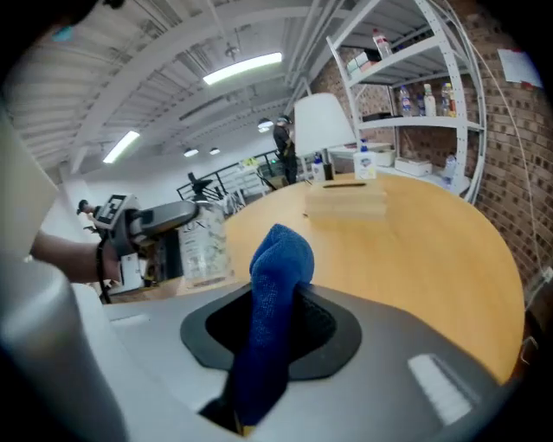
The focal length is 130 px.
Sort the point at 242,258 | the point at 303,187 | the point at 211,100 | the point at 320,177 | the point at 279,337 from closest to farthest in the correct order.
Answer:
the point at 279,337 < the point at 242,258 < the point at 320,177 < the point at 303,187 < the point at 211,100

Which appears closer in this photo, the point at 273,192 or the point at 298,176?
the point at 273,192

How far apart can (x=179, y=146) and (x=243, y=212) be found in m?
5.193

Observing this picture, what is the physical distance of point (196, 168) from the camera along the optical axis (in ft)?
13.520

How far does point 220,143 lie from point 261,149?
152.6 centimetres

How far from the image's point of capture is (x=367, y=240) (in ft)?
0.863

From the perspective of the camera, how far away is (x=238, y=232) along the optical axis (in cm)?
47.4

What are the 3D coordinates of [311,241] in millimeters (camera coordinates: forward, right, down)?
(322, 87, 52)

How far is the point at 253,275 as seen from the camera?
8.4cm

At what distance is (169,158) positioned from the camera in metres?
3.473

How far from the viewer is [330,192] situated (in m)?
0.349

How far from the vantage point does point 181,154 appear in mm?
3853

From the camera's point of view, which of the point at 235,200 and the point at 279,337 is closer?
the point at 279,337

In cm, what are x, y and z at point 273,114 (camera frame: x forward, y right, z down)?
(388.6, -11.4, -381.2)

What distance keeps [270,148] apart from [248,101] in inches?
70.00

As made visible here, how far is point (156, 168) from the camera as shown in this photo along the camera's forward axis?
312.7 cm

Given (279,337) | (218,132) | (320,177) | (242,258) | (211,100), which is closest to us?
(279,337)

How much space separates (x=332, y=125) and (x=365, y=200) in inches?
9.03

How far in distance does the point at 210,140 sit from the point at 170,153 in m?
1.537

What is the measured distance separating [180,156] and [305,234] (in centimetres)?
553.6

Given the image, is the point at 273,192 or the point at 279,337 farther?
the point at 273,192

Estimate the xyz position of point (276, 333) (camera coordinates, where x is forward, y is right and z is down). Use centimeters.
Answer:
(7.5, 0.0, 7.8)

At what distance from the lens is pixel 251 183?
3.171m
